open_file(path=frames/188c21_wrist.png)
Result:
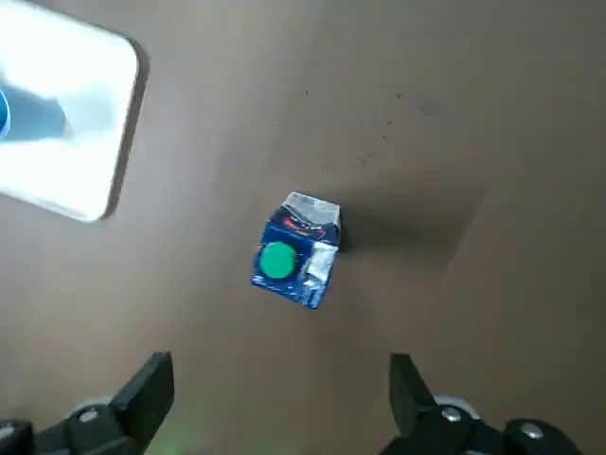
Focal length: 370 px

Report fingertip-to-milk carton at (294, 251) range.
It's 190 millimetres.
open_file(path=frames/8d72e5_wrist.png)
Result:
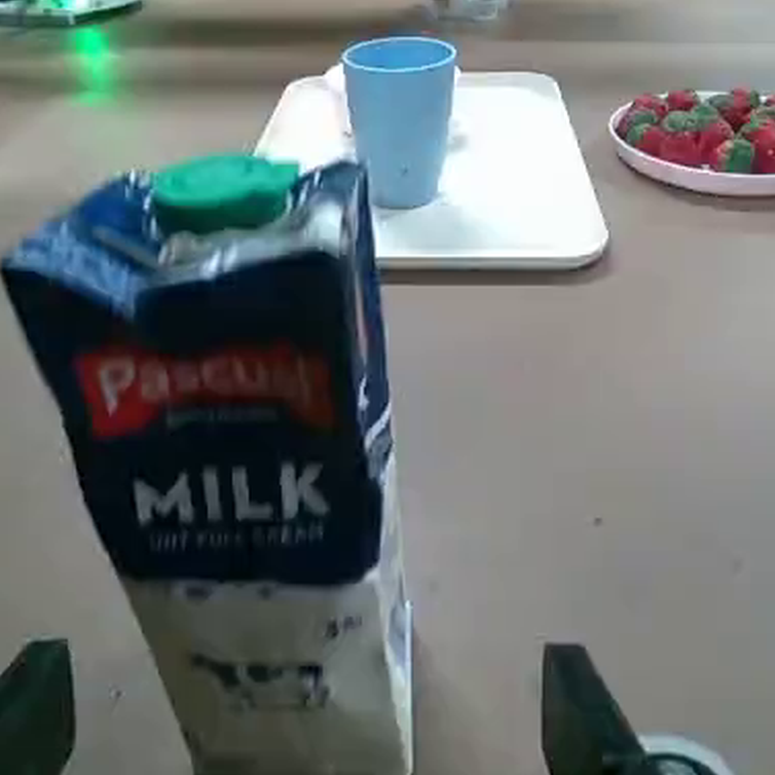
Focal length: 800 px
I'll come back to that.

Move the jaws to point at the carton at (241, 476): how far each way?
17 millimetres left and 30 millimetres up in the gripper frame.
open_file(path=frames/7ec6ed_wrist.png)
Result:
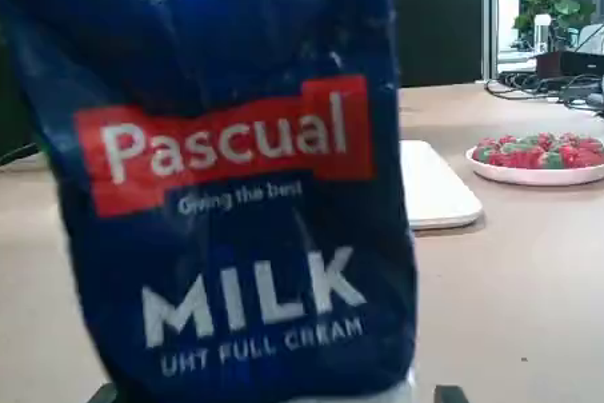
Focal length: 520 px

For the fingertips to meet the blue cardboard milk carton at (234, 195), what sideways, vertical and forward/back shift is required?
7 millimetres left, 63 millimetres up and 50 millimetres back, gripper frame.
